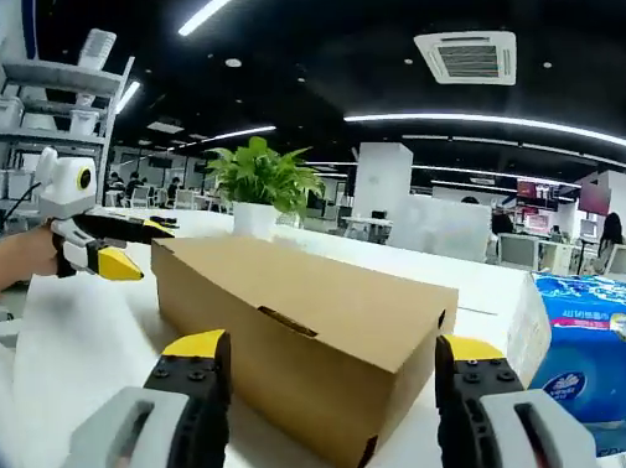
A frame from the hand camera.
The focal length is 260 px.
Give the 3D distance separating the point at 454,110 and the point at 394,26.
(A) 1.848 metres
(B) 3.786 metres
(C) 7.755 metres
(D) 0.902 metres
(A) 1.848 metres

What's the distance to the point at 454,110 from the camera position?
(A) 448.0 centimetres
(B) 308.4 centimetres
(B) 308.4 centimetres

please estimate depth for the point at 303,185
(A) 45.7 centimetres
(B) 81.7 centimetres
(B) 81.7 centimetres

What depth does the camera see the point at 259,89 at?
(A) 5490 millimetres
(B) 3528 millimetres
(B) 3528 millimetres

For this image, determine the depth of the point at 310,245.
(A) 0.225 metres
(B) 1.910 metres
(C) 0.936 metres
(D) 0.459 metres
(C) 0.936 metres

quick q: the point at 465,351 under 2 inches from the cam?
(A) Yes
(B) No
(B) No

